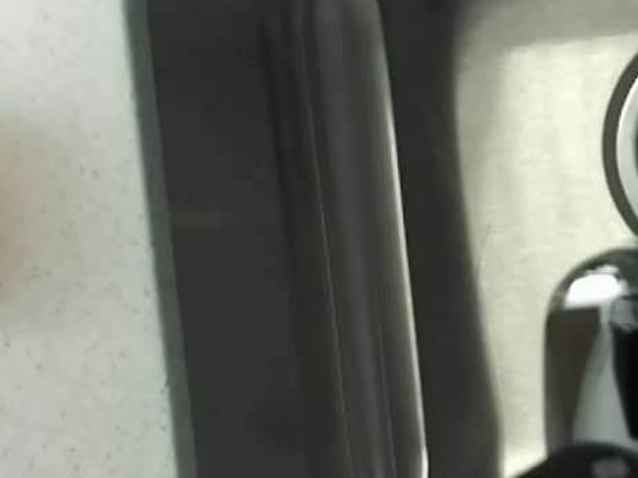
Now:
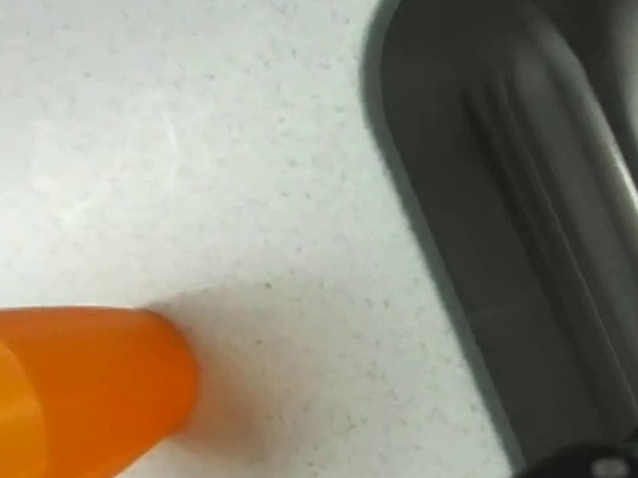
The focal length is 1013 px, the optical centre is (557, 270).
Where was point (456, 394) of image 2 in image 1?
[135, 275]
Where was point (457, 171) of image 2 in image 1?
[216, 74]
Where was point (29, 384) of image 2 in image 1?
out of view
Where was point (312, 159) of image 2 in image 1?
[65, 19]
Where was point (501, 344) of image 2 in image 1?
[202, 244]
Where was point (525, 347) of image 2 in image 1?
[231, 253]
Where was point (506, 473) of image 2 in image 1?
[159, 359]
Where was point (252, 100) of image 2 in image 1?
out of view
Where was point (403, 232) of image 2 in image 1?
[128, 114]
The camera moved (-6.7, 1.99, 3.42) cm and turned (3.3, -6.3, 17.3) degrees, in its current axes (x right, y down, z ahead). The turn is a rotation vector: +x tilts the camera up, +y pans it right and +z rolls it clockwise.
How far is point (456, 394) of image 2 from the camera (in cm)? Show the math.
Match in image 1: (135, 275)
Lens distortion: small
With the camera's turn undone = (135, 275) rotated by (-3.3, 6.3, -17.3) degrees = (285, 436)
Parallax in x = 285 - 456 = -171 px
Pixels from centre = 285 - 557 = -272 px
Depth = (focal length × move right - pixels from centre × move ahead) / parallax = (1013 × (-6.7) - (-272) × 3.42) / (-171) = (-6787.1 - (-930.24)) / (-171) = -5856.86 / (-171) = 34.3 cm
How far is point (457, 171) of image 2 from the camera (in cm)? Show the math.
Match in image 1: (216, 74)
Lens distortion: small
With the camera's turn undone = (216, 74) rotated by (-3.3, 6.3, -17.3) degrees = (304, 228)
Parallax in x = 304 - 457 = -153 px
Pixels from centre = 304 - 557 = -253 px
Depth = (focal length × move right - pixels from centre × move ahead) / parallax = (1013 × (-6.7) - (-253) × 3.42) / (-153) = (-6787.1 - (-865.26)) / (-153) = -5921.84 / (-153) = 38.7 cm
